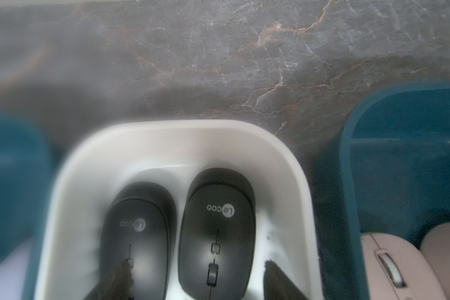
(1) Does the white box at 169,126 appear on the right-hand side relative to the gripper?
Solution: No.
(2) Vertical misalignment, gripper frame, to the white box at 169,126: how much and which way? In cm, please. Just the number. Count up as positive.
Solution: 4.1
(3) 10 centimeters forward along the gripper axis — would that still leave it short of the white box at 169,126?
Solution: No.
